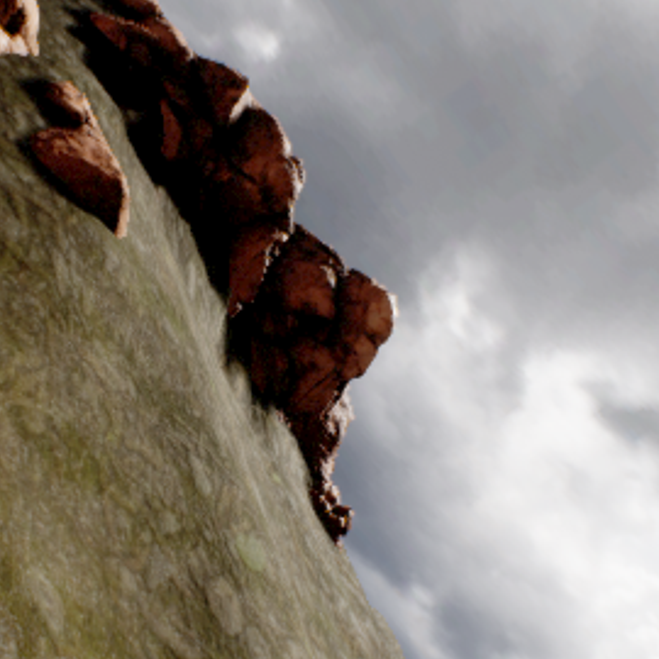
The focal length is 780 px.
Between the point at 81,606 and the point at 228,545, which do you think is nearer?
the point at 81,606

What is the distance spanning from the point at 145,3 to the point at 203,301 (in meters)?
13.3

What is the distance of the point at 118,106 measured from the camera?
25.1m

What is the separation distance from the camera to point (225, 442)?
20.9 metres

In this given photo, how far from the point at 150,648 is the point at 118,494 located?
2.95 m

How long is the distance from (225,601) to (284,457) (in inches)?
706

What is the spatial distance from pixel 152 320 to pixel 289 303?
59.5ft

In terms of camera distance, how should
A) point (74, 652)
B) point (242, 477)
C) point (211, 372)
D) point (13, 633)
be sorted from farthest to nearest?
point (211, 372), point (242, 477), point (74, 652), point (13, 633)

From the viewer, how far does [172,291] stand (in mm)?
21837

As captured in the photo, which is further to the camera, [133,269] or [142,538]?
[133,269]

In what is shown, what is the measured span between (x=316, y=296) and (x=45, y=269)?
74.1 feet

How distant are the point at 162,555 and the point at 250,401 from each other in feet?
54.2

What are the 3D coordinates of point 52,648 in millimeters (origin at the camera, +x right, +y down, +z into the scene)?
(-3991, 4563, 10373)

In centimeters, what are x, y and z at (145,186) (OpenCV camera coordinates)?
(-587, -437, 2401)

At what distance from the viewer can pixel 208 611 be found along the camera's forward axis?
1533cm

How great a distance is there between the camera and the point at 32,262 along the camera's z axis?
14931 mm

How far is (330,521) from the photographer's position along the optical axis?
35764 mm

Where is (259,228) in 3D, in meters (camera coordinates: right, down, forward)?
(-2.89, -3.77, 30.05)

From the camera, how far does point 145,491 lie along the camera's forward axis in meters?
15.5

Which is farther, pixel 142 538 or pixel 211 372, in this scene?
pixel 211 372

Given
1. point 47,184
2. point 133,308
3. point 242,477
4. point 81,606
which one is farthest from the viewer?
point 242,477

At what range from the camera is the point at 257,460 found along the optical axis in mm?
28383

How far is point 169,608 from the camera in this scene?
1429cm
